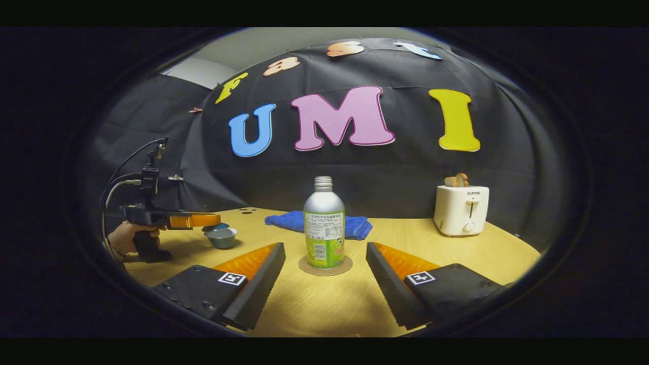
**Point to the round brown coaster.**
x=326, y=271

**Any idea how far the wooden table at x=324, y=304 is from point x=243, y=185 in metres? Digits only.**
0.775

**Is the separation between point x=233, y=244 and the camera under 0.79 m? Reply YES or NO.**
YES

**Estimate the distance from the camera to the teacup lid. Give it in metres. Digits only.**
no teacup lid in this image

**If you measured from the camera, would point x=399, y=286 or point x=231, y=197 be closer?**
point x=399, y=286

